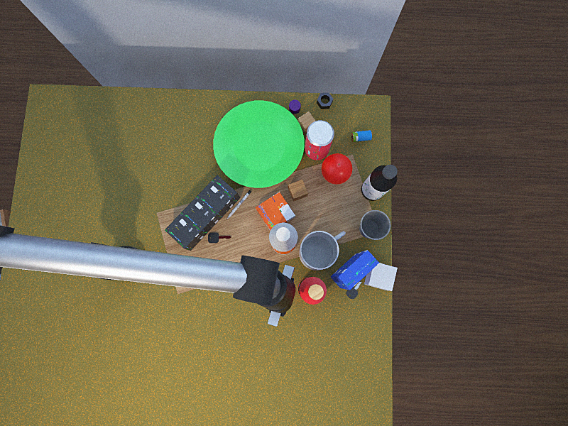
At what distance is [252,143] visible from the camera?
107.3 centimetres

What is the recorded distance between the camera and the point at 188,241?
3.167ft

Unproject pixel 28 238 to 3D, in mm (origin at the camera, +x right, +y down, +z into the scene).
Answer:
(-379, 37, 586)

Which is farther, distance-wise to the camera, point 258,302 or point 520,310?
point 520,310

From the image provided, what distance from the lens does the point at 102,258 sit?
0.596 meters

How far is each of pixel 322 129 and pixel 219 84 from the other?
2.328 feet

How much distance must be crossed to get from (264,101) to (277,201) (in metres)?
0.282

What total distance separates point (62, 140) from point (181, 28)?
470mm

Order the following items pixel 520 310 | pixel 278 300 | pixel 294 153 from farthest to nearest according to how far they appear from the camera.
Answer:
pixel 520 310 > pixel 294 153 > pixel 278 300

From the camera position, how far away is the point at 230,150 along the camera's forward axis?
1.067 metres

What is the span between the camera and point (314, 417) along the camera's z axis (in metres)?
0.963

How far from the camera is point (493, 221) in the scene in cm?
177.8

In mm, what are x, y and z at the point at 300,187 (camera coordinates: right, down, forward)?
(43, -65, 1013)

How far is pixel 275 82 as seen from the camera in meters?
1.472

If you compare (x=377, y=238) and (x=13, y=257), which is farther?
(x=377, y=238)

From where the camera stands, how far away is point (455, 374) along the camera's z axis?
167.4 centimetres

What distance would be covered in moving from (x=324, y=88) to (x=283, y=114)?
50.8 centimetres
